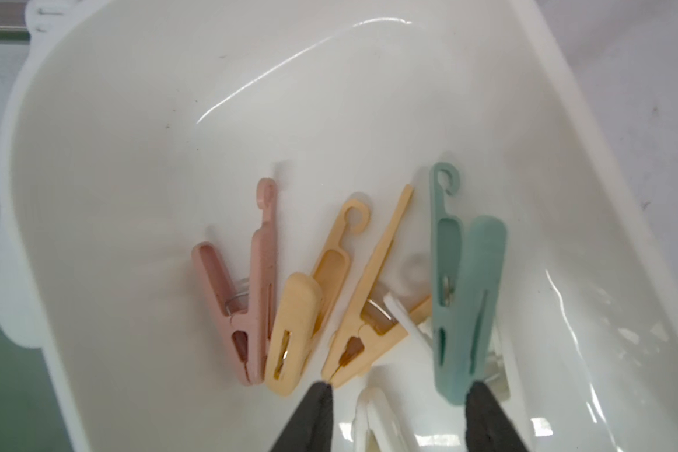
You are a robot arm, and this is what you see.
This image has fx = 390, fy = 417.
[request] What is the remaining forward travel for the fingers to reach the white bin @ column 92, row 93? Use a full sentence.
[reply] Along the tool axis, the white bin @ column 92, row 93 sits beyond the tool tip by 68 millimetres.
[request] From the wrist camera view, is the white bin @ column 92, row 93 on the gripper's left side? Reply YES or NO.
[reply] YES
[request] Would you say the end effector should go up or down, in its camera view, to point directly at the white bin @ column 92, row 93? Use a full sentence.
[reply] In this camera frame, the fingers aim at the white bin @ column 92, row 93 once they move up.
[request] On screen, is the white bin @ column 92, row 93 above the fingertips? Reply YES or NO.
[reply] YES.
